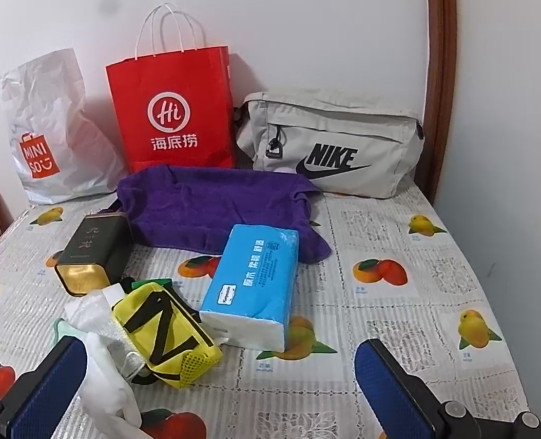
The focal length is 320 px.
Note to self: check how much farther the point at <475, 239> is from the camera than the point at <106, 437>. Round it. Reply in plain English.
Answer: The distance from the camera to the point at <475, 239> minus the distance to the point at <106, 437> comes out to 40 centimeters.
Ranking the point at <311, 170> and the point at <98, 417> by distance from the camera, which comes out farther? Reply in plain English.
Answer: In this photo, of the point at <311, 170> and the point at <98, 417>, the more distant one is the point at <311, 170>.
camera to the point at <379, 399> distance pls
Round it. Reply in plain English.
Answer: The distance between the camera and the point at <379, 399> comes out to 9 centimeters.
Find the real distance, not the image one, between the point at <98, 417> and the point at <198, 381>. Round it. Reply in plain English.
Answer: The point at <98, 417> and the point at <198, 381> are 11 centimeters apart.
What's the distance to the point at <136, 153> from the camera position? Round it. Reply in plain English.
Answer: The point at <136, 153> appears at a camera distance of 62 centimeters.
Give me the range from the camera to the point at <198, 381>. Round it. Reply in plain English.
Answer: Relative to the camera, the point at <198, 381> sits at a depth of 29 centimeters.
